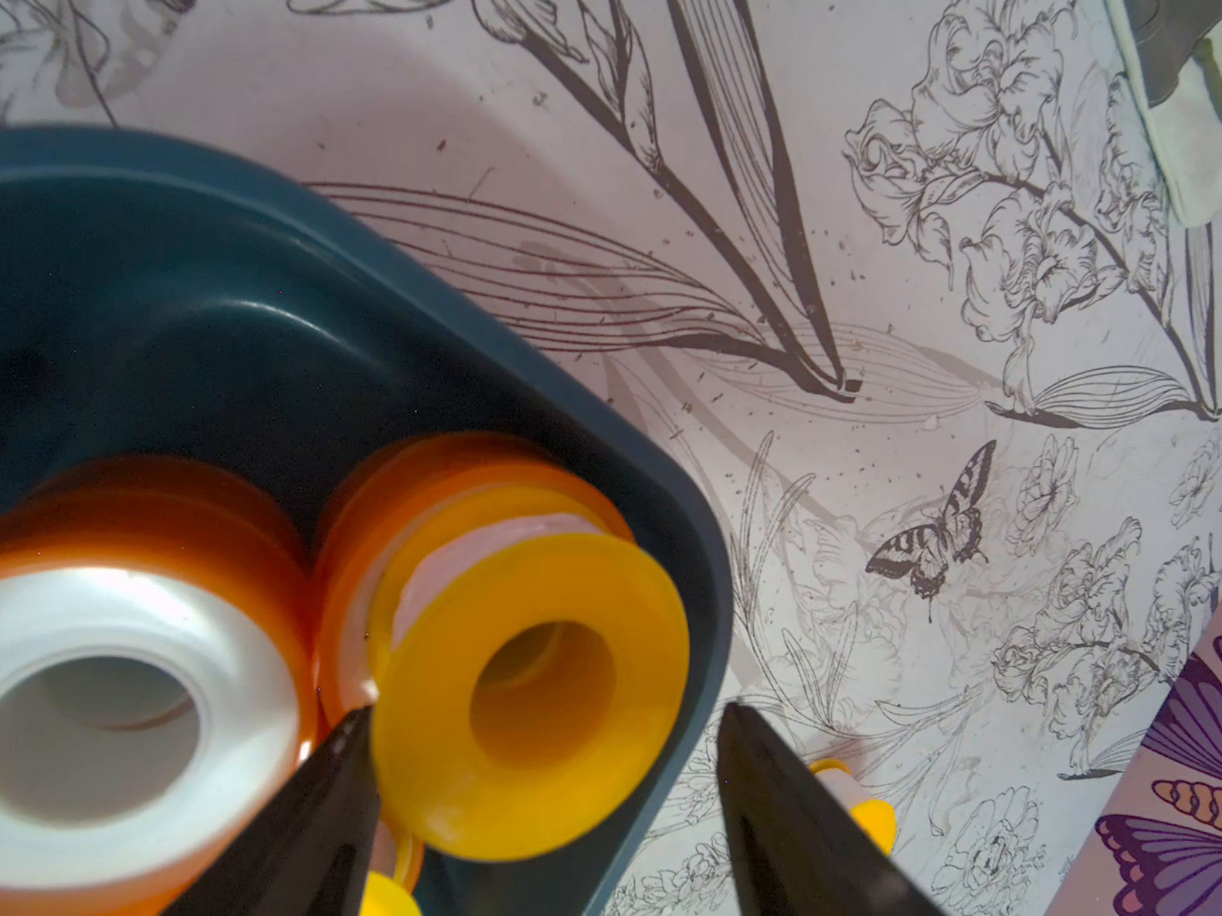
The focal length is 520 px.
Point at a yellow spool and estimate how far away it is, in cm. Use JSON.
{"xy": [493, 759], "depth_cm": 9.0}
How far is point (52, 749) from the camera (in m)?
0.092
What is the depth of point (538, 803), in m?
0.093
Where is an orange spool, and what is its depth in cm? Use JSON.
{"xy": [107, 624], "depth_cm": 8.5}
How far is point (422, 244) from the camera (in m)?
0.141
